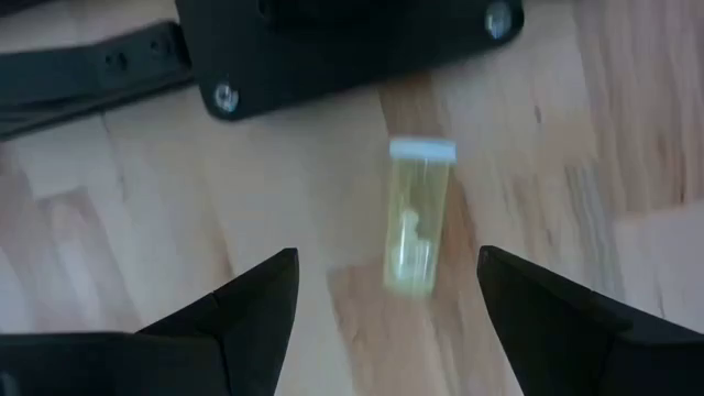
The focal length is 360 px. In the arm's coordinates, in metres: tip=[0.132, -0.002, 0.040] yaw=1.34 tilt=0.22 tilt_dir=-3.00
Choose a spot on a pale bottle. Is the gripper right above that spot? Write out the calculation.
Pale bottle: at (418, 216)
Going straight down, the gripper lands at: (387, 225)
Error right in the picture ≈ 0.013 m
Error up in the picture ≈ 0.005 m
Picture right, in the arm's axes = (cos(yaw), sin(yaw)) = (cos(1.34), sin(1.34)) = (0.229, 0.973)
Picture up, in the arm's axes = (-sin(yaw), cos(yaw)) = (-0.973, 0.229)
Move = error right × picture right + error up × picture up = 0.013 × (0.229, 0.973) + 0.005 × (-0.973, 0.229) = (-0.002, 0.014) m
Goal = tip + move = (0.132, -0.002) + (-0.002, 0.014) = (0.130, 0.012) m
Distance to move = √((-0.002)² + 0.014²) = 0.014 m
Lined up (within 0.02 m)? 0.014 < 0.02, so yes
